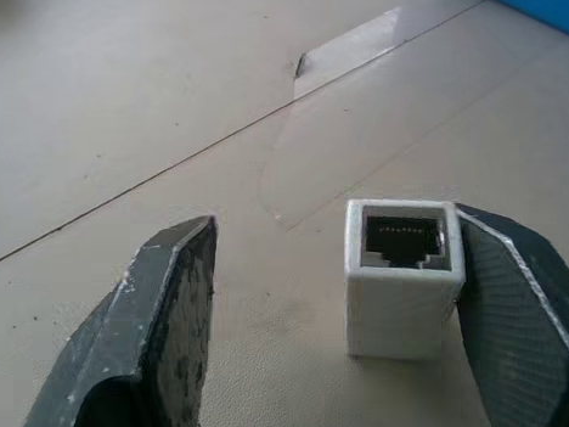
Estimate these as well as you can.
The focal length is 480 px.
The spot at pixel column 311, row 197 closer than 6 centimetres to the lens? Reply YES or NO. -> NO
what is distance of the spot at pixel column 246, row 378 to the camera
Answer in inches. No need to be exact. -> 4
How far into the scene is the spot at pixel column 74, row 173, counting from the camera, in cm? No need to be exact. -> 15
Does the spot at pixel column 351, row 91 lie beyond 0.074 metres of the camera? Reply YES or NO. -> YES
